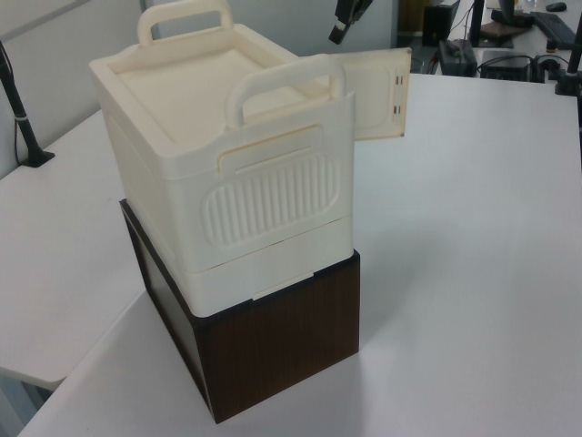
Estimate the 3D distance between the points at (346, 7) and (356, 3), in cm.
2.9
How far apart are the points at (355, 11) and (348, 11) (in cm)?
3.0
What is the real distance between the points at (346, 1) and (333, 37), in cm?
8.5
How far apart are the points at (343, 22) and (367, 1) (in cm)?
5.4
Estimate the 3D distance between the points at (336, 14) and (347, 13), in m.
0.03
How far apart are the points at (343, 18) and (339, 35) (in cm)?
3.8
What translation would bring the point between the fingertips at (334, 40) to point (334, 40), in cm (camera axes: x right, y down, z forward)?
-0.1, 0.2, -0.7
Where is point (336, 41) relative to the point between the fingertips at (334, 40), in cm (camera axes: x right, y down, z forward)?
0.4, 0.4, -0.8
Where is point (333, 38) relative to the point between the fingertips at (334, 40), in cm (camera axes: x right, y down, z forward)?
-0.3, 0.1, -1.2
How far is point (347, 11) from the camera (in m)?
0.91
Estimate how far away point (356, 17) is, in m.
0.96
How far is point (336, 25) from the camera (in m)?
0.96
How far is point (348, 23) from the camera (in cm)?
95.1
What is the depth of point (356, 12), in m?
0.94
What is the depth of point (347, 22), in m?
0.94
